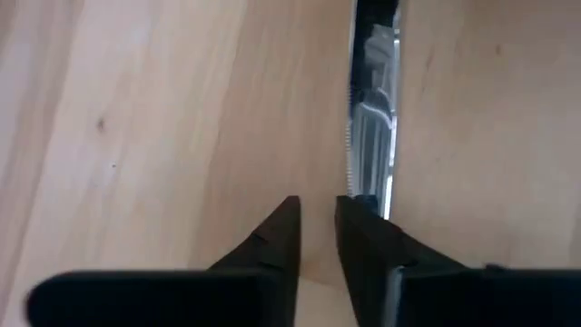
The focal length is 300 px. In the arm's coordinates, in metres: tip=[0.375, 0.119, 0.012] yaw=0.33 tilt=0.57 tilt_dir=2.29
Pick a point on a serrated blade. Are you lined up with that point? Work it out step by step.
Serrated blade: at (372, 136)
Spot straight below the gripper: (321, 211)
Error right in the picture ≈ 0.021 m
Error up in the picture ≈ 0.029 m
Picture right, in the arm's axes = (cos(yaw), sin(yaw)) = (cos(0.33), sin(0.33)) = (0.946, 0.324)
Picture up, in the arm's axes = (-sin(yaw), cos(yaw)) = (-0.324, 0.946)
Move = error right · picture right + error up · picture up = 0.021 · (0.946, 0.324) + 0.029 · (-0.324, 0.946) = (0.010, 0.034) m
Goal = tip + move = (0.375, 0.119) + (0.010, 0.034) = (0.385, 0.153) m
Distance to move = √(0.010² + 0.034²) = 0.035 m
Lined up (within 0.02 m)? 0.035 ≥ 0.02, so no
